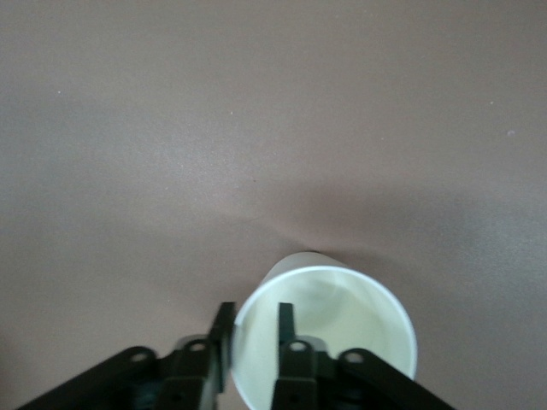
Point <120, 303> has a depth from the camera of 23.4 cm.
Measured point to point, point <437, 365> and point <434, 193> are 11.4 cm apart.
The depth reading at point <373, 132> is 21.4 cm.
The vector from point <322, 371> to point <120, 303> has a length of 17.7 cm.
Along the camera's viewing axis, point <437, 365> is 21.8 cm out.
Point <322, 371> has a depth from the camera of 11.1 cm.
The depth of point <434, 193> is 21.3 cm.
